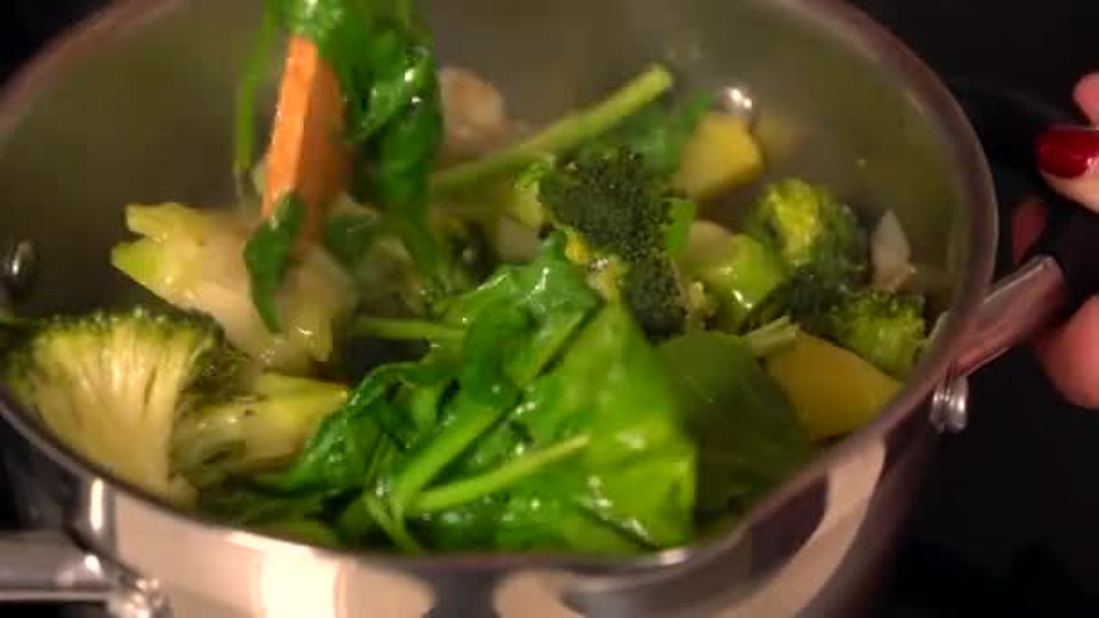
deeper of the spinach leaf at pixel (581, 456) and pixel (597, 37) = Pixel (597, 37).
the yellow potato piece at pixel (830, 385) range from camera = 549 mm.
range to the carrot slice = 545 mm.
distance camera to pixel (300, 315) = 557 mm.
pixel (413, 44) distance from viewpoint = 548 mm.
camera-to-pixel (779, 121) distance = 617 mm.
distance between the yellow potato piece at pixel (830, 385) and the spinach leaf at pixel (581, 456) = 86 mm.
